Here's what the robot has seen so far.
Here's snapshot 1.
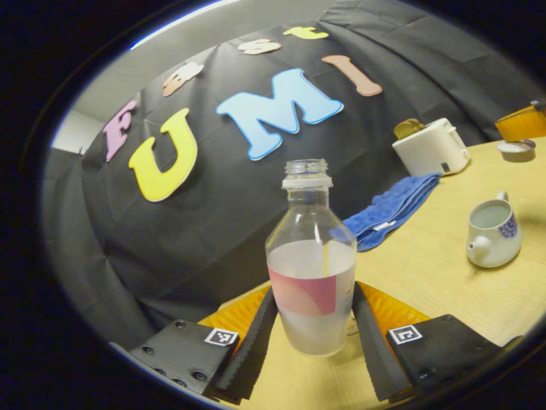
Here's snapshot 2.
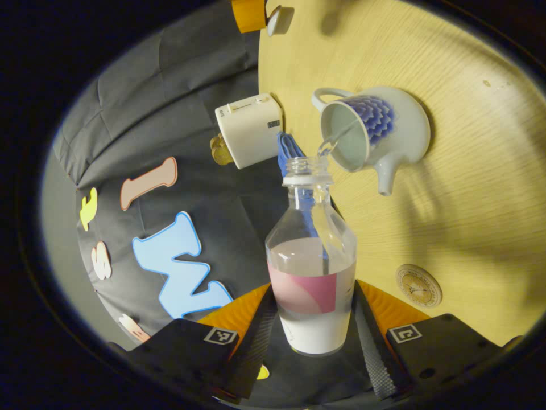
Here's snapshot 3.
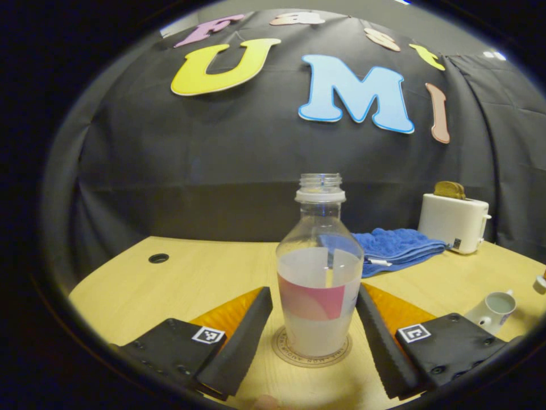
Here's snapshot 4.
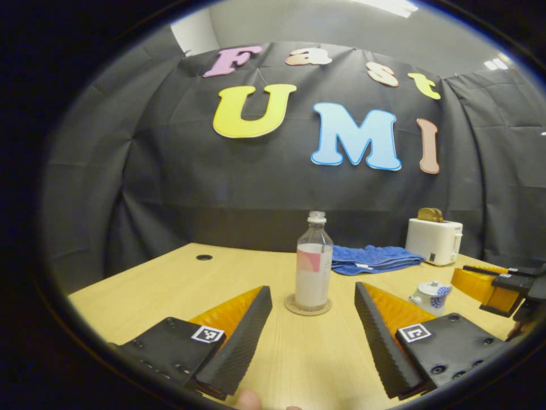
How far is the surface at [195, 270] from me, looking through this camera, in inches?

Around 18.7in.

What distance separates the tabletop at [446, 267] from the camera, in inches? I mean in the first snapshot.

It's roughly 5.9in from the lens.

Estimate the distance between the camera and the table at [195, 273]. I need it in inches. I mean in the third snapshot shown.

The camera is 13.2in from the table at [195, 273].

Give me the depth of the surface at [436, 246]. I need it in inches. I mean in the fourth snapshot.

16.4in from the camera.

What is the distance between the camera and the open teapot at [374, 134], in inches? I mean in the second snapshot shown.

Around 3.7in.

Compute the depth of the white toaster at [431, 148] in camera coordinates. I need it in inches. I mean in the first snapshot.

About 13.5in from the camera.

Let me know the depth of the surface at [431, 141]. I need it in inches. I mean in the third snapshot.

Looks like 17.1in.

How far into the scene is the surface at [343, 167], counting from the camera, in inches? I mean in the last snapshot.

Maybe 25.5in.

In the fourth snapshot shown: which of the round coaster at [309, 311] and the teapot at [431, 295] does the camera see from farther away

That's the round coaster.

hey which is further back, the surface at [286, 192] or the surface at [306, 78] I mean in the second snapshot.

The more distant is the surface at [286, 192].

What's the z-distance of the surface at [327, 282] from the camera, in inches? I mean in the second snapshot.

Estimated at 3.6in.

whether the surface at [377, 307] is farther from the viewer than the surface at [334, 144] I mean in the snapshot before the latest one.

no

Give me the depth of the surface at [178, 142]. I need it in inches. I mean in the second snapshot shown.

It's 25.9in away.

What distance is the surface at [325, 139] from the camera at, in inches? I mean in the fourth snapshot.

Close to 25.4in.

